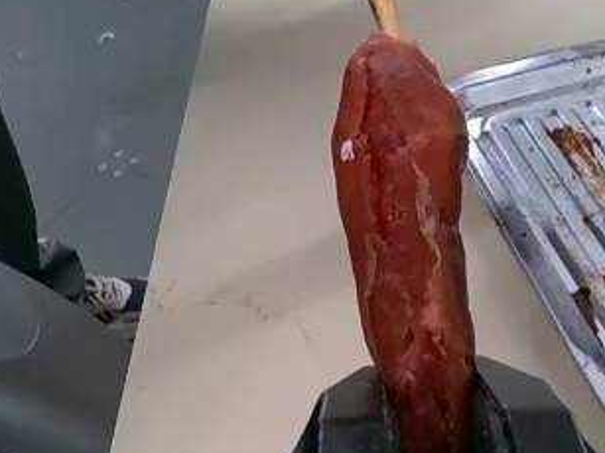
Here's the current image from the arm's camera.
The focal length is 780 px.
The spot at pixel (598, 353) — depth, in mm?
185 mm.

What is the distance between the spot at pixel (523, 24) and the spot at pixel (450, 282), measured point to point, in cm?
24.5 cm or so.

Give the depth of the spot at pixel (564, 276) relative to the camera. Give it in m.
0.209 m.

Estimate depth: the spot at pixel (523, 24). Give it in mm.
Around 306 mm.

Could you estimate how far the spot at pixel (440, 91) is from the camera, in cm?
Depth: 10.0 cm.

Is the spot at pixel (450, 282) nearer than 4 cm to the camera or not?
no

